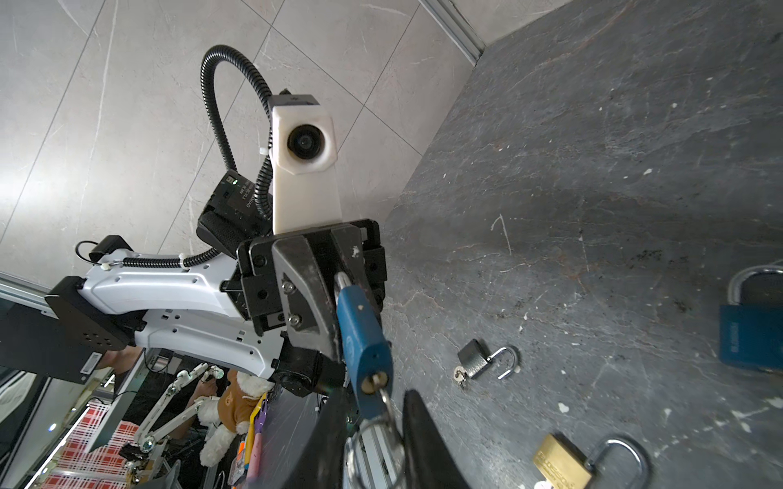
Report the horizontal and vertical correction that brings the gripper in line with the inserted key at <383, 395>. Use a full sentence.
For a straight-on approach to the inserted key at <383, 395>, shift the end effector 0.2 inches right and 0.0 inches up.
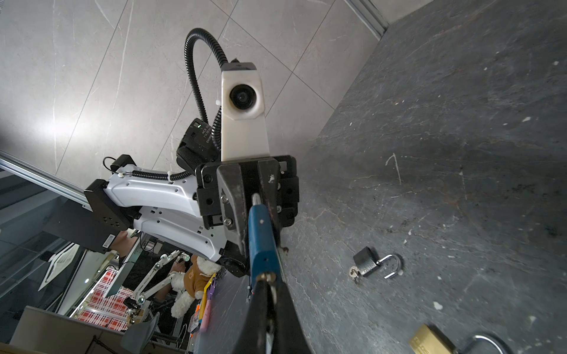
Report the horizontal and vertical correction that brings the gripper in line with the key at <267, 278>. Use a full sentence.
For a straight-on approach to the key at <267, 278>, shift the end effector 0.0 inches left and 0.5 inches up.
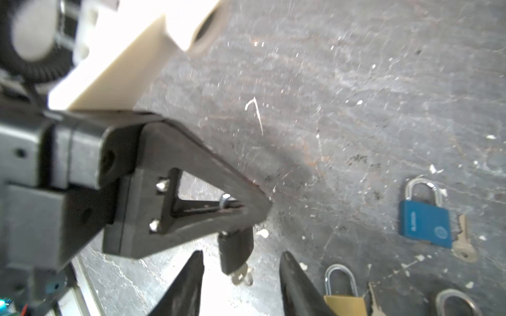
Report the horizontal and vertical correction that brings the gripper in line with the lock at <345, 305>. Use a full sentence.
For a straight-on approach to the lock at <345, 305>, shift the end effector 3.9 inches right and 4.0 inches down.
